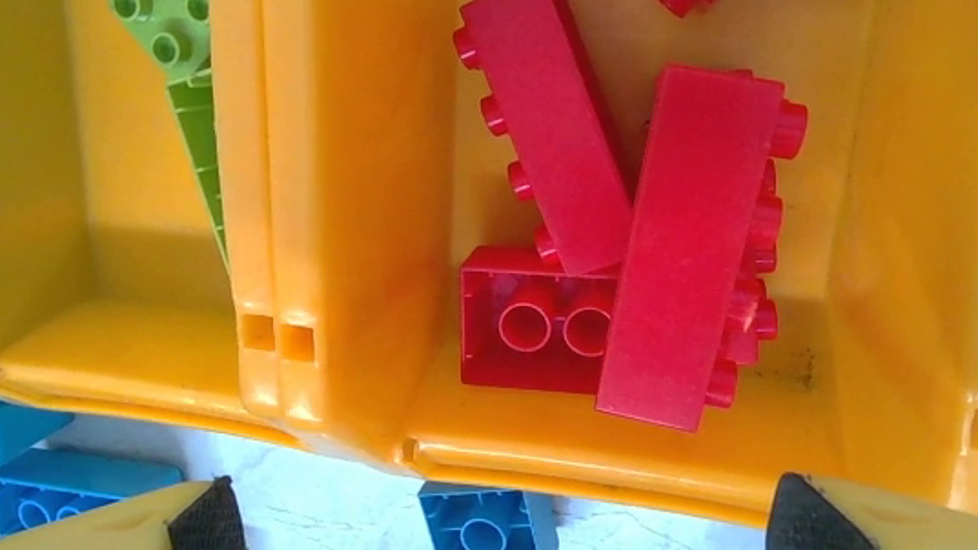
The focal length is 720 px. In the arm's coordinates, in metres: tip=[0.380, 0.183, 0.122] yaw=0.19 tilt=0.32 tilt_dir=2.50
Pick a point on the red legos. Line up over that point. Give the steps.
Red legos: pixel (647, 244)
Spot straight below the gripper: (577, 315)
Error right in the picture: about 0.016 m
Error up in the picture: about 0.026 m
Picture right, in the arm's axes = (cos(yaw), sin(yaw)) = (cos(0.19), sin(0.19)) = (0.982, 0.189)
Picture up, in the arm's axes = (-sin(yaw), cos(yaw)) = (-0.189, 0.982)
Move = error right * picture right + error up * picture up = 0.016 * (0.982, 0.189) + 0.026 * (-0.189, 0.982) = (0.011, 0.029) m
Goal = tip + move = (0.380, 0.183) + (0.011, 0.029) = (0.391, 0.212) m
Length of the move = sqrt(0.011^2 + 0.029^2) = 0.031 m
Lined up to begin with (within 0.02 m)? 0.031 >= 0.02, so no
